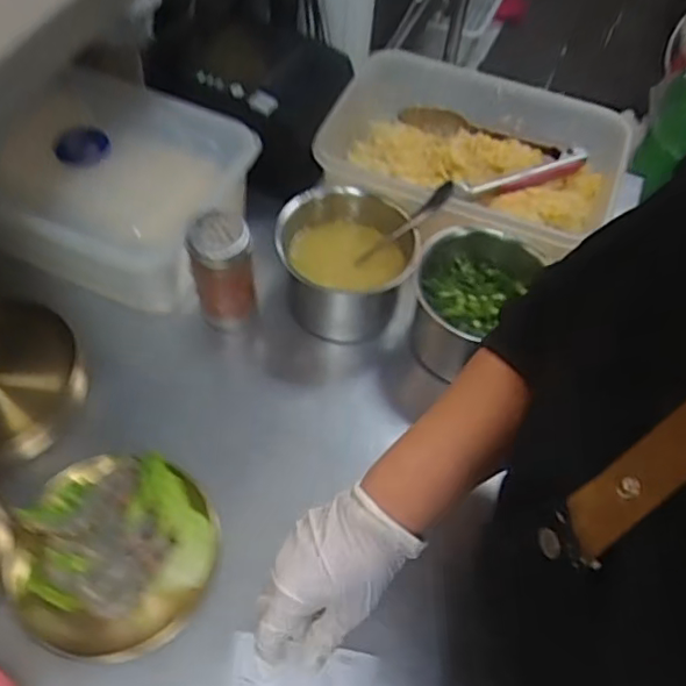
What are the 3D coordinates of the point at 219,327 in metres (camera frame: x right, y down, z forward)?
(-0.126, -0.016, 0.701)

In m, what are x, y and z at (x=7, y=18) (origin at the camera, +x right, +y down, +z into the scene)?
(-0.597, -0.578, 1.221)

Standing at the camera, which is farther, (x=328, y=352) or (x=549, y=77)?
(x=549, y=77)

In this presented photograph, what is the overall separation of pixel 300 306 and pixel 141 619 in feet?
1.137

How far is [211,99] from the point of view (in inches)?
29.25

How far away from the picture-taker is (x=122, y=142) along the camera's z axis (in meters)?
0.735

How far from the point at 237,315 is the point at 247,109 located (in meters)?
0.224

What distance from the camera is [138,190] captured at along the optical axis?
696mm

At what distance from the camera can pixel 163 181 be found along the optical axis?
2.344 ft

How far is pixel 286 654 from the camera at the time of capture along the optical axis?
470 millimetres

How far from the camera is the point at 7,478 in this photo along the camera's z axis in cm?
62.1

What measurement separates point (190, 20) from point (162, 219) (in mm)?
359

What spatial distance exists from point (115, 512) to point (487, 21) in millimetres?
1862

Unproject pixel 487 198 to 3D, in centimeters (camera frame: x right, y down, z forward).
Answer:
(15.1, -15.1, 71.4)

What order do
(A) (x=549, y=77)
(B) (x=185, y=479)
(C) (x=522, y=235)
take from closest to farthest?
1. (B) (x=185, y=479)
2. (C) (x=522, y=235)
3. (A) (x=549, y=77)

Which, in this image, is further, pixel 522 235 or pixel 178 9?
pixel 178 9

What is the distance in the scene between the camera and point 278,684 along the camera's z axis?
52.0cm

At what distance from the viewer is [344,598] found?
1.453ft

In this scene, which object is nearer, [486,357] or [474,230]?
[486,357]

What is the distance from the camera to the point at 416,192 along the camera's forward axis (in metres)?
0.672

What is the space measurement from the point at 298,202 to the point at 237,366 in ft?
0.581

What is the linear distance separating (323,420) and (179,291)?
21.2cm

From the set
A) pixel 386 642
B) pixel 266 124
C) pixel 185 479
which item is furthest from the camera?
pixel 266 124
